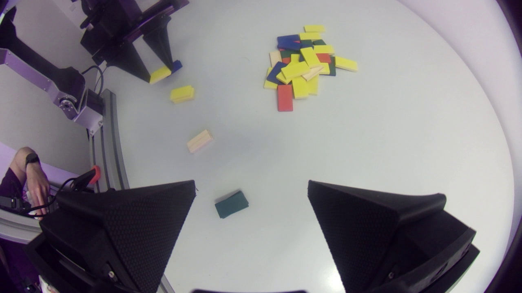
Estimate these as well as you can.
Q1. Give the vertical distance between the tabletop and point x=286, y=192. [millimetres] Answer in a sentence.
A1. Measured up from the tabletop, point x=286, y=192 is at 0 millimeters.

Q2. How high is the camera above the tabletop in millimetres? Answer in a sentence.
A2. The camera is 248 millimeters above the tabletop.

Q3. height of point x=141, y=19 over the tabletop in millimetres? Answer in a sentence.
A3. Relative to the tabletop, the height of point x=141, y=19 is 170 millimeters.

